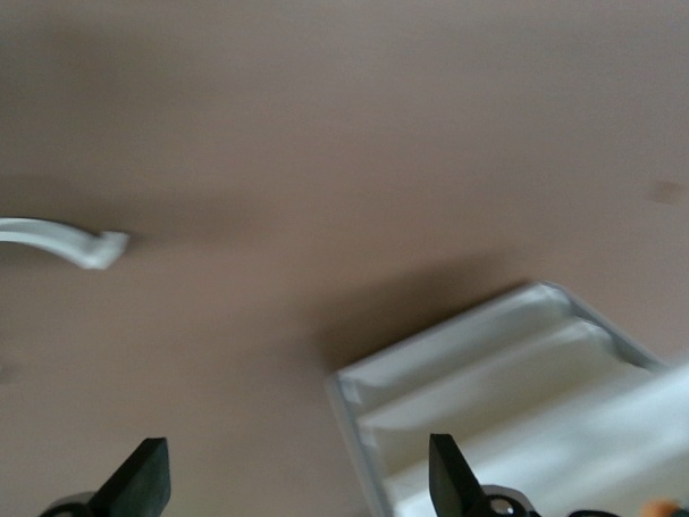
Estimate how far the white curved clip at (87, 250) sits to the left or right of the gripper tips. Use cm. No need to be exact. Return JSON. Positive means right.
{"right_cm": -17}
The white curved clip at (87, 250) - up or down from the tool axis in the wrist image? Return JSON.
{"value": "up"}
